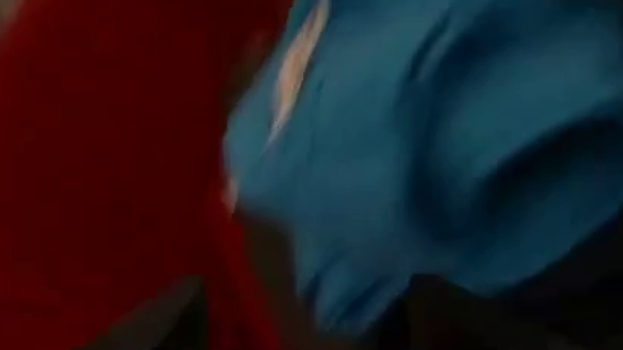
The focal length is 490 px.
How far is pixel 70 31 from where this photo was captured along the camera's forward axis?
0.953 ft

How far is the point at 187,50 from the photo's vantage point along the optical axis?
33.5cm

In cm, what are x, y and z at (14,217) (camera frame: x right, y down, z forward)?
(-14.4, 2.0, 22.4)

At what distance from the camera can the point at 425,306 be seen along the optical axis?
0.097m

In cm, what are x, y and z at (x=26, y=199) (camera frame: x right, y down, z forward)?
(-14.4, 1.2, 23.4)

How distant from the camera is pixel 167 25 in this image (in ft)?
1.077

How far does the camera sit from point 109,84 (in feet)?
0.987

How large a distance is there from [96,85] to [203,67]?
0.076 metres

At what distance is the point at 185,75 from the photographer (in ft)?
1.092

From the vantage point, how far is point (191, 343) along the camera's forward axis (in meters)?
0.090

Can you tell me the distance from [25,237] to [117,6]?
6.43 inches

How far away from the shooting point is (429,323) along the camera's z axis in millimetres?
95

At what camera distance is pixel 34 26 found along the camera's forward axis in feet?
0.912

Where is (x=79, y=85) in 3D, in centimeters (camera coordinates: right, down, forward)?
(-14.0, -5.4, 28.9)
